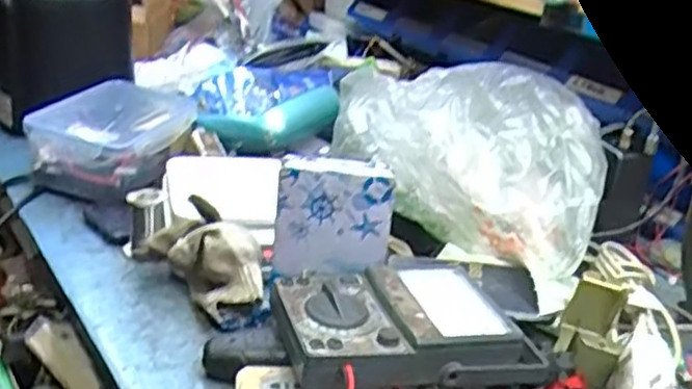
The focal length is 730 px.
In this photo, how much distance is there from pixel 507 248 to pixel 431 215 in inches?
3.03

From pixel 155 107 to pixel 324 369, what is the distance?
0.550m

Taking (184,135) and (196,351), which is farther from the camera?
(184,135)

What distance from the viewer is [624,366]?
1.911 ft

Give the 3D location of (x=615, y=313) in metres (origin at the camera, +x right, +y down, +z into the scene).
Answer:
(0.242, 0.107, 0.658)

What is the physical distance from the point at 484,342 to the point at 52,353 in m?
0.407

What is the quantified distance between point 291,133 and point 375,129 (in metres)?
0.241

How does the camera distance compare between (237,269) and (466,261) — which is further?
(466,261)

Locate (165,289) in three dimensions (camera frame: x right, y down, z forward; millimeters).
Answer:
(-170, 89, 691)

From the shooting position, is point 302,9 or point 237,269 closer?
point 237,269

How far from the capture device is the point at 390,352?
50.6cm

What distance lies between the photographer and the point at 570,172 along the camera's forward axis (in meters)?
0.674

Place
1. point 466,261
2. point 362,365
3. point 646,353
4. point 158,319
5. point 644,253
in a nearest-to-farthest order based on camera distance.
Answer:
1. point 362,365
2. point 646,353
3. point 158,319
4. point 466,261
5. point 644,253

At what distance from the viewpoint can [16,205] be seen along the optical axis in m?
0.815

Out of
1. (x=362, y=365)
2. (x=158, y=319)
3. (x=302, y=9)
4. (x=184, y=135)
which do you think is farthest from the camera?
(x=302, y=9)

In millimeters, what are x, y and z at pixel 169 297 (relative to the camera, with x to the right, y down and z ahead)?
(-162, 95, 677)

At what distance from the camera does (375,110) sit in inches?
31.07

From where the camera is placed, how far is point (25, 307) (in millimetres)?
801

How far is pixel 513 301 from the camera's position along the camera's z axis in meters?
0.698

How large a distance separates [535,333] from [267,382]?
0.259 meters

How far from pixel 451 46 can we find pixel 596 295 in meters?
0.563

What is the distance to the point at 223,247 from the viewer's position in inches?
25.22

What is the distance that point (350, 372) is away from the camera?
493 mm
